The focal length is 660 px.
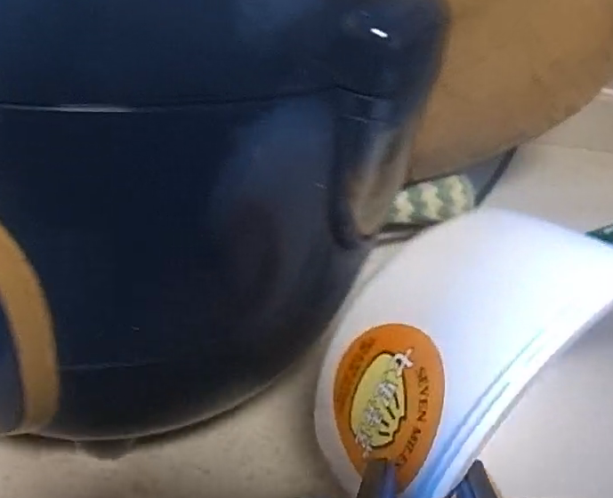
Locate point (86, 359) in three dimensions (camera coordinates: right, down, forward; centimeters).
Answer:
(-6.1, 2.9, 17.4)

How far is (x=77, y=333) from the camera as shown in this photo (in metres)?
0.166

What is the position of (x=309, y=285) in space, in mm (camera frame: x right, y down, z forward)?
(1, 11, 206)

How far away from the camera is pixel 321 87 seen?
0.158m

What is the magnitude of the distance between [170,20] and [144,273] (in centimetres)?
6.3

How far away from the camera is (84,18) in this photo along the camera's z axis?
0.122 meters

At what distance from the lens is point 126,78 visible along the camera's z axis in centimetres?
13.2

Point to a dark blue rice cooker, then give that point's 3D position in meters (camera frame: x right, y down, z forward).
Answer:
(106, 173), at (-0.044, -0.017, 0.142)

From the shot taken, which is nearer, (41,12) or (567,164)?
(41,12)

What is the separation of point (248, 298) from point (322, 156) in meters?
0.047

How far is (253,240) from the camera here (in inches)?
6.93

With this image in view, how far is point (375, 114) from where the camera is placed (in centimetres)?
17.6

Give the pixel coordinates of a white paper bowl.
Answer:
(506, 351)

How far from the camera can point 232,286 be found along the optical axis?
0.603 ft

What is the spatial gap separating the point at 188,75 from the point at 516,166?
42.3 cm

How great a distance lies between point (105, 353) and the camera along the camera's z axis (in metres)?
0.176

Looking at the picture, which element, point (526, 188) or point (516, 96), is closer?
point (516, 96)

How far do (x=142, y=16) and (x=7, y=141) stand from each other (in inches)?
1.51

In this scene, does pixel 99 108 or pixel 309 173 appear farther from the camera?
pixel 309 173
